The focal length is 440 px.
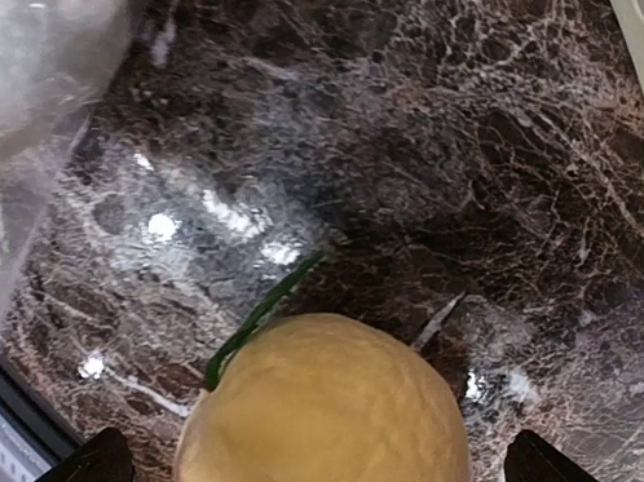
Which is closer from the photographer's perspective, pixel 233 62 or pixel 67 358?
pixel 233 62

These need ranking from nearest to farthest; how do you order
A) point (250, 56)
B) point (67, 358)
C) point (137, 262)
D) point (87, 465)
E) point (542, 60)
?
point (87, 465), point (542, 60), point (250, 56), point (137, 262), point (67, 358)

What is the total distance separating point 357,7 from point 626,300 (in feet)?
0.388

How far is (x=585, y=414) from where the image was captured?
125 millimetres

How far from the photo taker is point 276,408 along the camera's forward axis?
85mm

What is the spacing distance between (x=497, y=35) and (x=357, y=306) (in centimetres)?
9.0

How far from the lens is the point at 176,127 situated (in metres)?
0.137

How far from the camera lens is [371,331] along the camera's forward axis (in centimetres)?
10.4

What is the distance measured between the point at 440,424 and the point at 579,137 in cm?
8.4

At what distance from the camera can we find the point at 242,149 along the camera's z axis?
0.133 m

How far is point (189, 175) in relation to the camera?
140 millimetres

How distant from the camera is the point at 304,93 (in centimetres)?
12.4

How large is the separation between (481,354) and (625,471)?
0.274 ft

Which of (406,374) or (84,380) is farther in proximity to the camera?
(84,380)

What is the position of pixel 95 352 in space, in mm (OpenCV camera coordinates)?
(-100, 49, 175)

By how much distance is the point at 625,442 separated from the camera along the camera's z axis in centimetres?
12.3

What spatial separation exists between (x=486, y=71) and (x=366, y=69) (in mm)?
34

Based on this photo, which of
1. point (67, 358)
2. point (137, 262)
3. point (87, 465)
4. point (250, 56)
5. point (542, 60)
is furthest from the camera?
point (67, 358)

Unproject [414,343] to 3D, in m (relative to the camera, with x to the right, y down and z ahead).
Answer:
(0.029, 0.032, 0.134)

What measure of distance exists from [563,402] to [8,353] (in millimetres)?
264

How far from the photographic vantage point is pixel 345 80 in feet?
0.393

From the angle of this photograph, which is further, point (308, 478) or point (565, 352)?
point (565, 352)

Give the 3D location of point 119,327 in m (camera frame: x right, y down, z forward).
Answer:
(-0.083, 0.036, 0.166)
